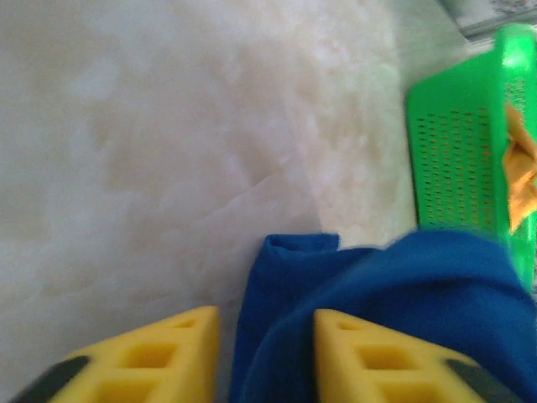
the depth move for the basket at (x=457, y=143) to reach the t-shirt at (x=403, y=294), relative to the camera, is closer
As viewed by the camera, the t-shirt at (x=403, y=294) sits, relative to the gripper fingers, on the right.
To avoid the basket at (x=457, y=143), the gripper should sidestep left.
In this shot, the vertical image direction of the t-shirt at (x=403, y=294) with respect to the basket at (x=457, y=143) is down.
